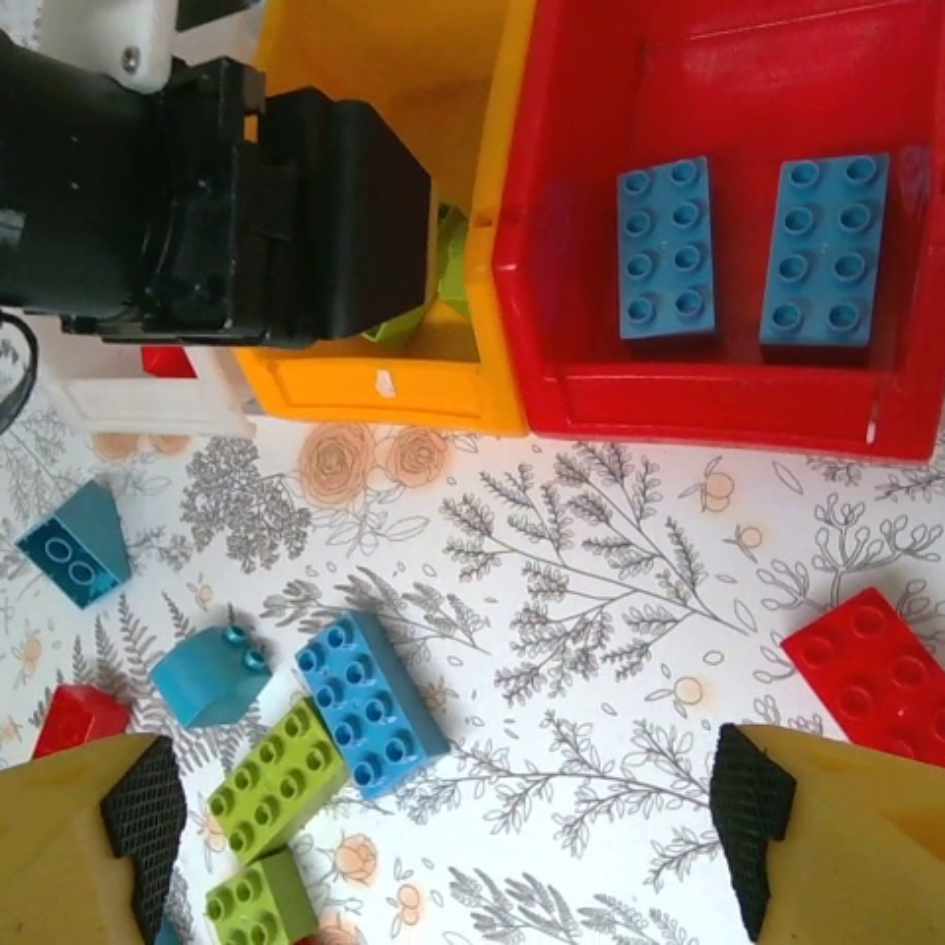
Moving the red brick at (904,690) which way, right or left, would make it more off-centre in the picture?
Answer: right
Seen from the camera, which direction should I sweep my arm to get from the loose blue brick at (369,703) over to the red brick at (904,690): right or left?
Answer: right
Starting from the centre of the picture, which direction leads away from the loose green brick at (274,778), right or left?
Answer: right
